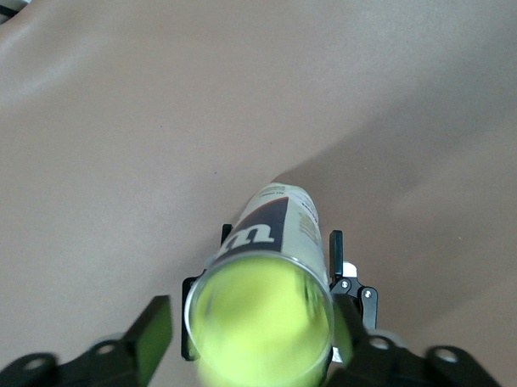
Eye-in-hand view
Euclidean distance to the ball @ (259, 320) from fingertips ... 1.4 centimeters
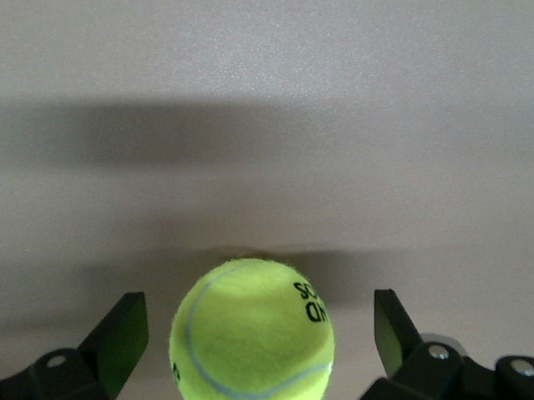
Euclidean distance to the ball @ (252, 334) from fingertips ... 2.6 centimeters
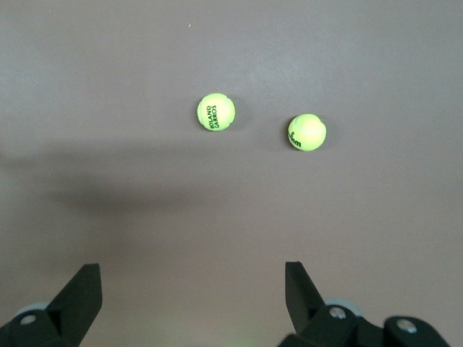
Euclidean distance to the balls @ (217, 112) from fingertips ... 40.8 centimeters
